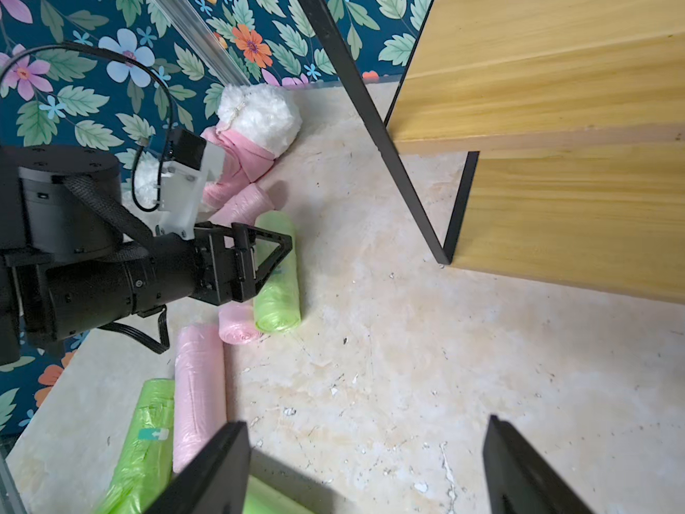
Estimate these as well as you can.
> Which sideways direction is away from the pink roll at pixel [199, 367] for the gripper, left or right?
right
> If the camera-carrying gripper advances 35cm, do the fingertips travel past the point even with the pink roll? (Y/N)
Y
